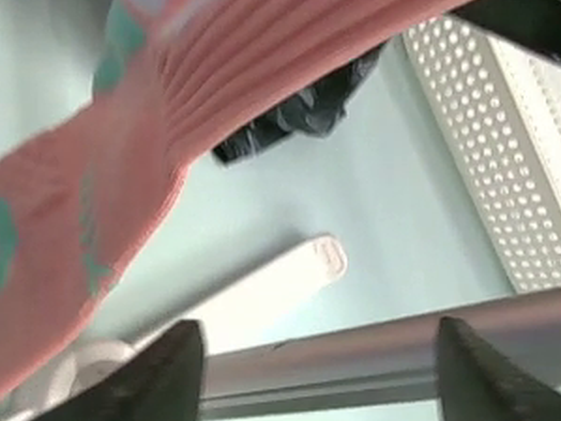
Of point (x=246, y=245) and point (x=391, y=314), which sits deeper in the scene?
point (x=391, y=314)

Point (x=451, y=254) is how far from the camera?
approx. 58.7 cm

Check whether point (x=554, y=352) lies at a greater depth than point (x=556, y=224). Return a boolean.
false

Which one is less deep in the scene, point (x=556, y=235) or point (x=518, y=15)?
point (x=518, y=15)

